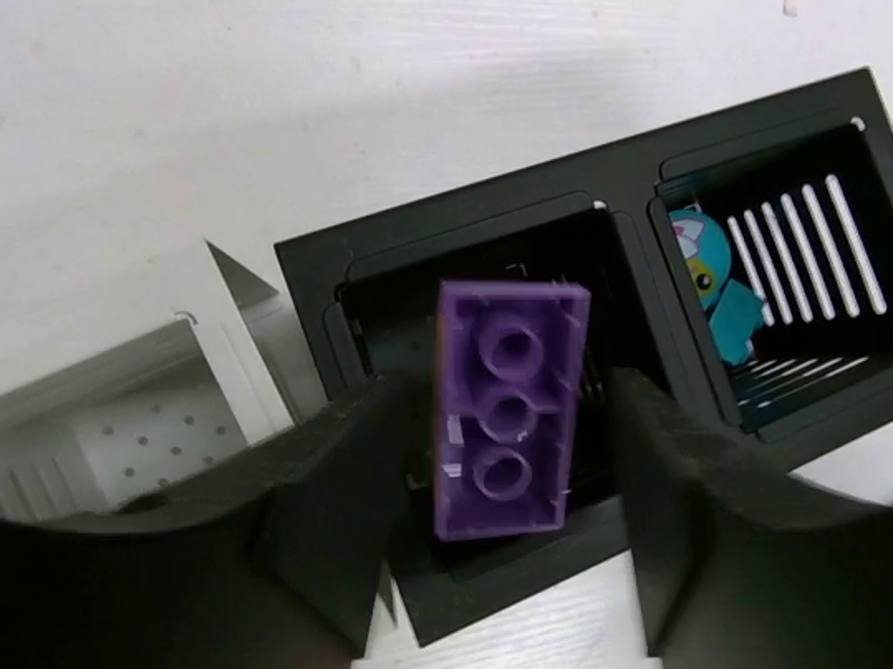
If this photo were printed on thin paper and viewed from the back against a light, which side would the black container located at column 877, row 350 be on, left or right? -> left
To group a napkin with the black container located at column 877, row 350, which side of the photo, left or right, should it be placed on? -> right
